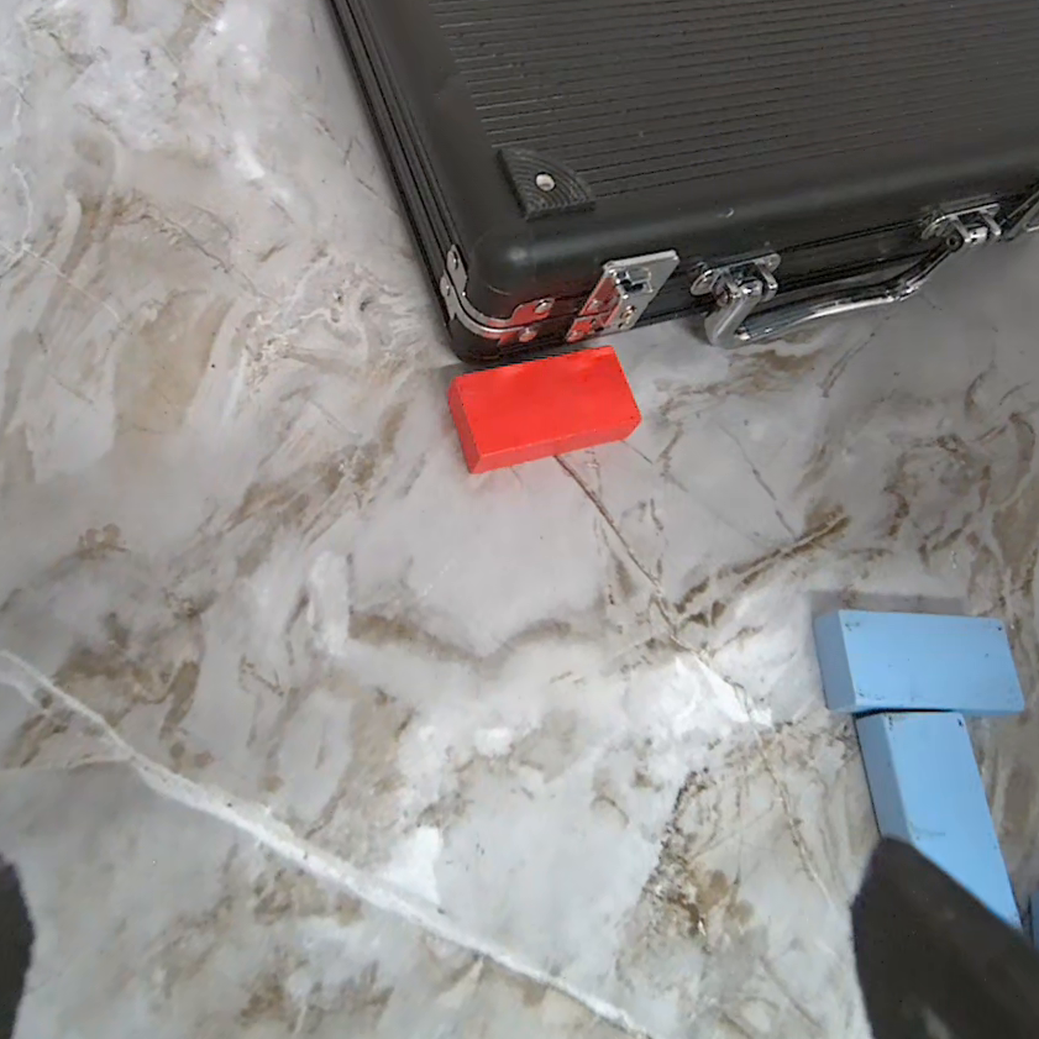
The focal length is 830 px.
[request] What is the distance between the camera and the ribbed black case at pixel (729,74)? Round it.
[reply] 12 inches.
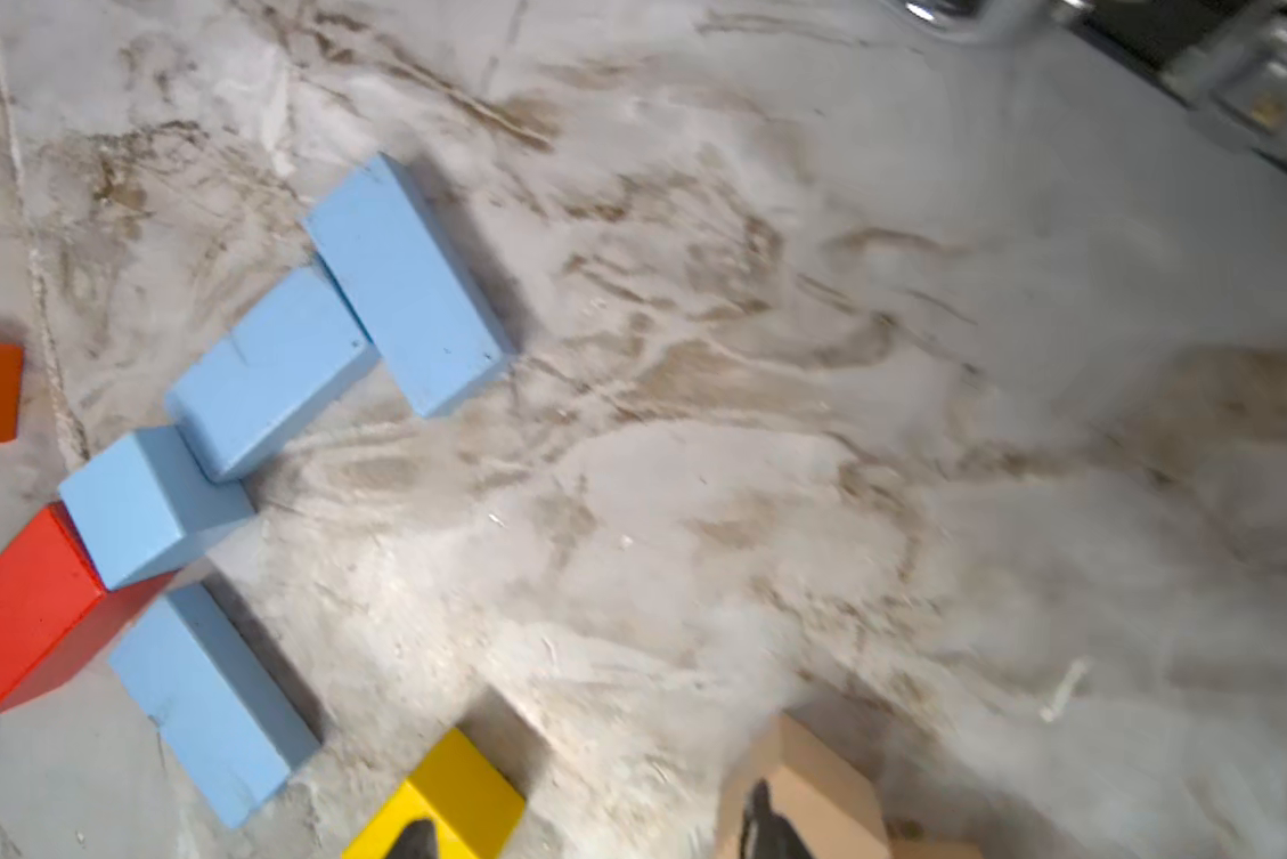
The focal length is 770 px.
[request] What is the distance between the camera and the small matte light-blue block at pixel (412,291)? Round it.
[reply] 8 inches.
